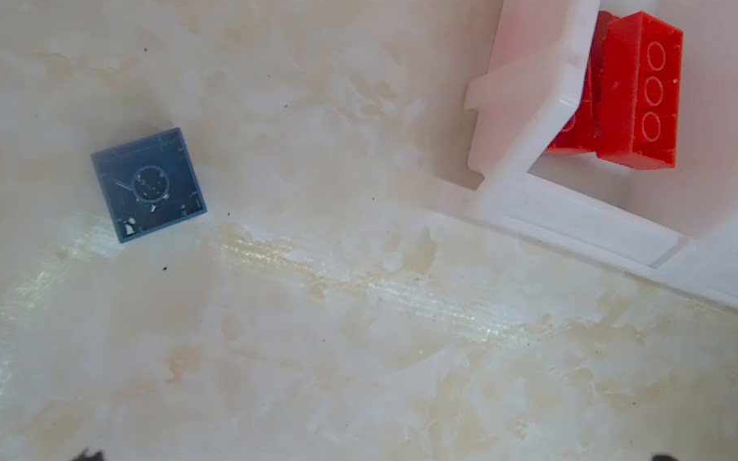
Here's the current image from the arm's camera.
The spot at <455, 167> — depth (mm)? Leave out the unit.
271
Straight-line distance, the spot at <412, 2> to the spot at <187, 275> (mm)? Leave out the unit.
159
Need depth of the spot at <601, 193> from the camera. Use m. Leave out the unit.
0.299
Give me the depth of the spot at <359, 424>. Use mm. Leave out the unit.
256
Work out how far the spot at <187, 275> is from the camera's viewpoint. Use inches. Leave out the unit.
9.0
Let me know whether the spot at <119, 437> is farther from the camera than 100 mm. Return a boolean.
true
